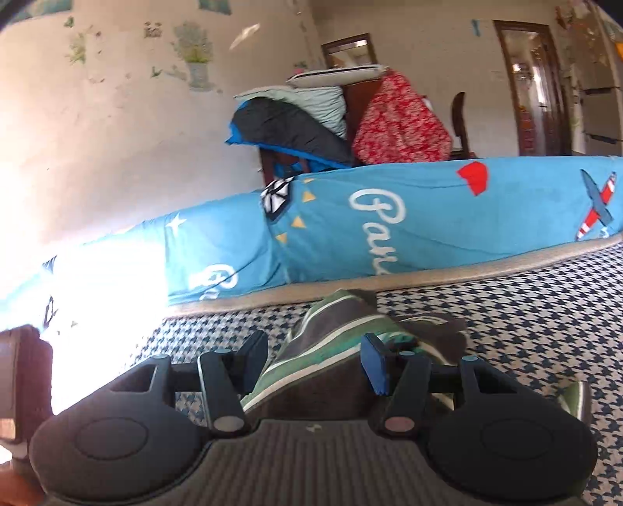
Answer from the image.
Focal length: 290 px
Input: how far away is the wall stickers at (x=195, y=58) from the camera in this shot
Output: I'd estimate 115.2 cm.
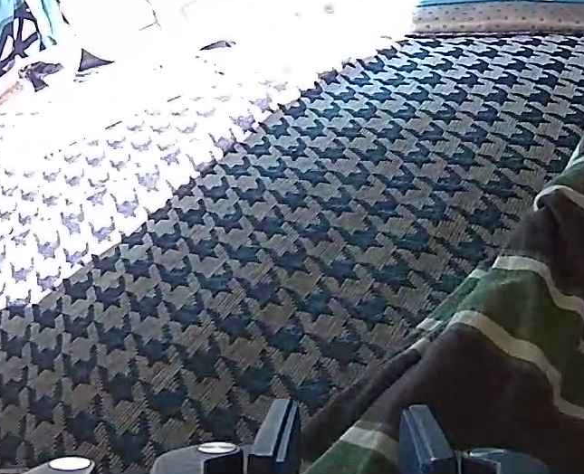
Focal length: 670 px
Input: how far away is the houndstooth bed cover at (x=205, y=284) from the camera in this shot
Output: I'd estimate 29.7 cm.
